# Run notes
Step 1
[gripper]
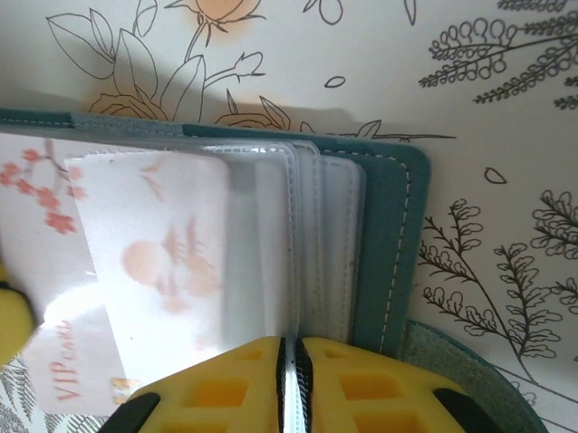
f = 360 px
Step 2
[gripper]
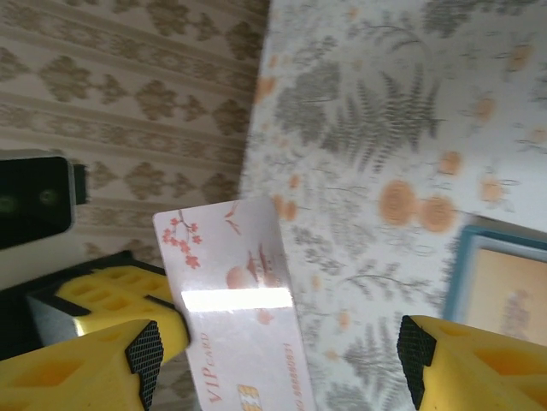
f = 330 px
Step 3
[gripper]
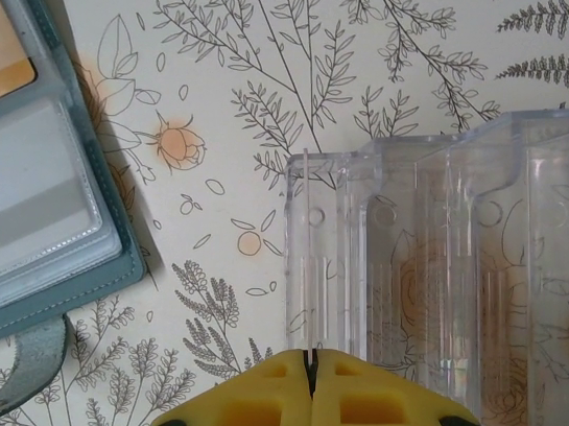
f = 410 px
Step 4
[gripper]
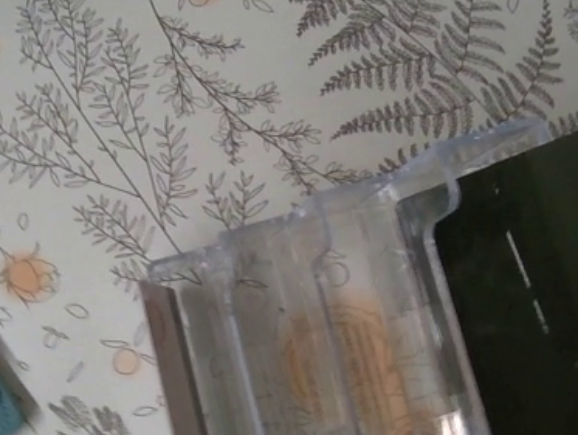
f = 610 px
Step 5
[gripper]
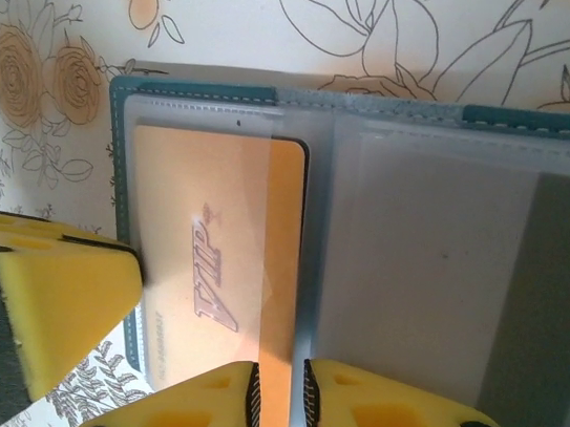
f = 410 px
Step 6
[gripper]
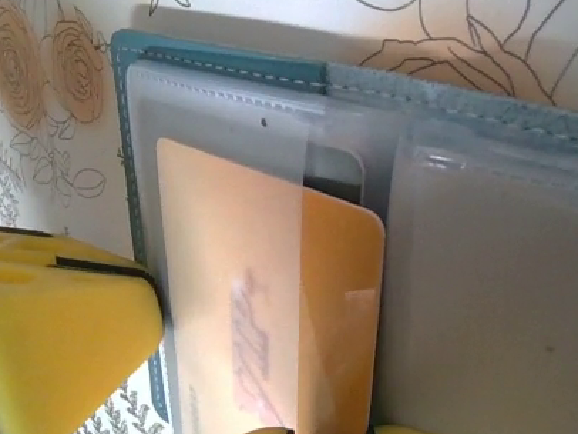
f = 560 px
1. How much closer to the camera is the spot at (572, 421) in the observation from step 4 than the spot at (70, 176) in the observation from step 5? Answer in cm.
2.1 cm.
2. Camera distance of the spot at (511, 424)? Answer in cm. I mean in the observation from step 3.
14.2 cm.
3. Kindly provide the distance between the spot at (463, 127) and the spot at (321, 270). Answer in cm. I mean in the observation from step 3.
7.6 cm.
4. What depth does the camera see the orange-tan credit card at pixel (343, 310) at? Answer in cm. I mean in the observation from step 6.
9.2 cm.
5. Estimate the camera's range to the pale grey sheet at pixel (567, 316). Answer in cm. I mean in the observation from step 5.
6.6 cm.
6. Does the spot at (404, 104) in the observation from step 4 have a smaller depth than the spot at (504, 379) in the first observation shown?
No.
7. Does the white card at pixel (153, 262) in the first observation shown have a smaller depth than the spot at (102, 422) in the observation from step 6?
Yes.
